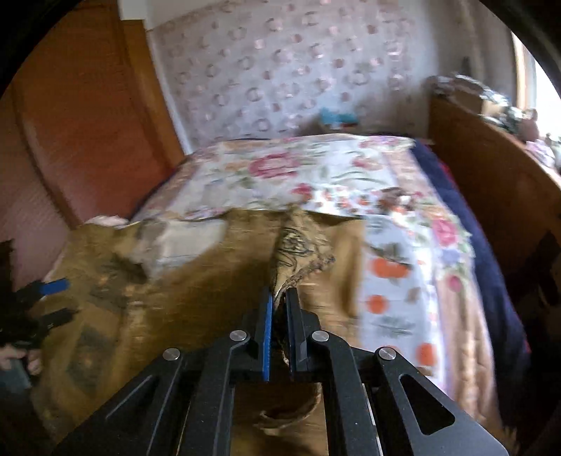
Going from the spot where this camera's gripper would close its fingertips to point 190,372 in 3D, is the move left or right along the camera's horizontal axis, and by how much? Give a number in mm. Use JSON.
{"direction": "left", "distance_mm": 30}

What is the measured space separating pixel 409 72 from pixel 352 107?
641 millimetres

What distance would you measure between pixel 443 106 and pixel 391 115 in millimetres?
492

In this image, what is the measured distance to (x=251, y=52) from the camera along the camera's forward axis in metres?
1.305

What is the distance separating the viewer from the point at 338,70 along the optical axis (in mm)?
1335

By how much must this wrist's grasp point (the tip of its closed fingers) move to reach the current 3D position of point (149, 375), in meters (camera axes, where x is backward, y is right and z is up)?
(0.077, -0.042, -0.006)

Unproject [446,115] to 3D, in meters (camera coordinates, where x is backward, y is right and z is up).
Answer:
(-1.092, 1.246, 0.939)

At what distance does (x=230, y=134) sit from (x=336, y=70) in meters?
1.019

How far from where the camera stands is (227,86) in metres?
1.550

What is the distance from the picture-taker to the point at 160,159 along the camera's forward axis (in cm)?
114.2

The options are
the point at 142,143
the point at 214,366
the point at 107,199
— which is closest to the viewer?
the point at 214,366

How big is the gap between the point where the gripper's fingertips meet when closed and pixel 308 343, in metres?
0.056

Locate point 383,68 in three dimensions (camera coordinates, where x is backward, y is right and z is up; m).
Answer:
(-1.220, 0.838, 1.390)

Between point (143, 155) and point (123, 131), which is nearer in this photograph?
point (123, 131)

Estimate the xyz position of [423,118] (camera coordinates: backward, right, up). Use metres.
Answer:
(-1.416, 1.265, 1.084)

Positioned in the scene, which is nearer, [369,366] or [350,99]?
[369,366]

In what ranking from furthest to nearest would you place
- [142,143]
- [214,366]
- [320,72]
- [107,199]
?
[320,72] → [142,143] → [107,199] → [214,366]

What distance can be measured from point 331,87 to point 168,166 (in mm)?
1388

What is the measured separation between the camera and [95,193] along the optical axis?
2.395ft

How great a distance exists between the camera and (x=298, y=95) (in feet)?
5.126

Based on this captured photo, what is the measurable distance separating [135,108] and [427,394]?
142.0cm

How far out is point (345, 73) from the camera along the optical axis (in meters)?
1.342

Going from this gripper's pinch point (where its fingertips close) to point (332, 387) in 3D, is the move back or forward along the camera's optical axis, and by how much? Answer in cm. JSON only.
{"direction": "back", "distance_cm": 7.8}

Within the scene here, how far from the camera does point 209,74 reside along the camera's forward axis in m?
1.460

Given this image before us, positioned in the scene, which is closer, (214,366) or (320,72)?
(214,366)

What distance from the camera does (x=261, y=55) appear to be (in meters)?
1.320

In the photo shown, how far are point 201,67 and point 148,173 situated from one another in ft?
3.874
